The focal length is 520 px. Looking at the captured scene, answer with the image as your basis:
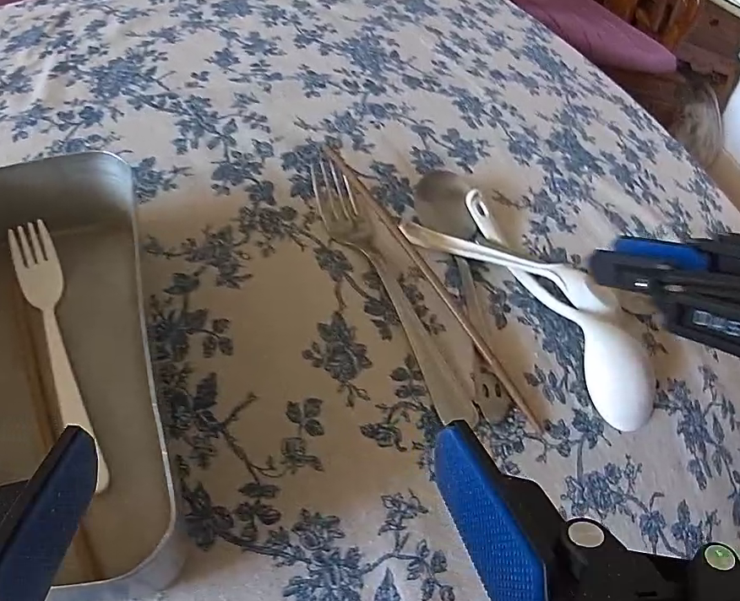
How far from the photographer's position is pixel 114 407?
0.209 metres

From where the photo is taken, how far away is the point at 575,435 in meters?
0.248

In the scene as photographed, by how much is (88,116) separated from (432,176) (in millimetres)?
255

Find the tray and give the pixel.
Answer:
(147, 379)

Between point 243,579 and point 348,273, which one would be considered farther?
point 348,273

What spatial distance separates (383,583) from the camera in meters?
0.188

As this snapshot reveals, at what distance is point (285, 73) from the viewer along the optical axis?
0.412 metres

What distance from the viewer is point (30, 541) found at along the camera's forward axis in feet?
0.226

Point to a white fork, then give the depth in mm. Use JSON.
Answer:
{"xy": [42, 280], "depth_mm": 232}

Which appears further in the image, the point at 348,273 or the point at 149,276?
the point at 348,273

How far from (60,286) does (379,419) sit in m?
0.176

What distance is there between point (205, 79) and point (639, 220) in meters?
0.372

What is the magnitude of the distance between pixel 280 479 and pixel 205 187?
18.7cm

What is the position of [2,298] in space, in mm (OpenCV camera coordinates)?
(-192, -1, 224)

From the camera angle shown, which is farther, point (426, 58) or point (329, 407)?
point (426, 58)

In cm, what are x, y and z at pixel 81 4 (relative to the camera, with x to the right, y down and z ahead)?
(-32.7, -36.1, 47.7)

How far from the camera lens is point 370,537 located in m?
0.200

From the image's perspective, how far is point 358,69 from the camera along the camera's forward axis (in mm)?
435

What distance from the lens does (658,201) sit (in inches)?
15.84
